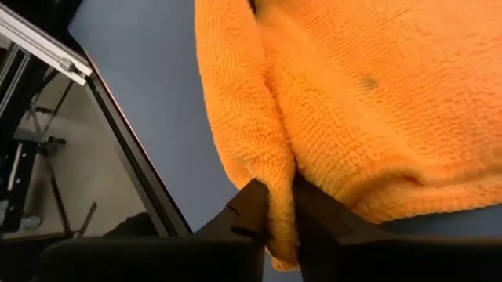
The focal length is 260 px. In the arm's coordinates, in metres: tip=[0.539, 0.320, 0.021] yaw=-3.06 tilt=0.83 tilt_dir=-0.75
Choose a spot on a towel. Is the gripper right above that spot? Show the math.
Towel: pixel (353, 83)
Where the gripper would land: (283, 185)
Offset right in the picture ≈ 0.032 m
Offset up in the picture ≈ 0.040 m
Picture right, in the arm's axes = (cos(yaw), sin(yaw)) = (cos(-3.06), sin(-3.06)) = (-0.997, -0.082)
Picture up, in the arm's axes = (-sin(yaw), cos(yaw)) = (0.082, -0.997)
Move = offset right * picture right + offset up * picture up = 0.032 * (-0.997, -0.082) + 0.040 * (0.082, -0.997) = (-0.029, -0.043) m
Goal = tip + move = (0.539, 0.320) + (-0.029, -0.043) = (0.510, 0.277) m
Length of the move = sqrt((-0.029)^2 + (-0.043)^2) = 0.052 m
Lined up (within 0.02 m)? 0.052 >= 0.02, so no
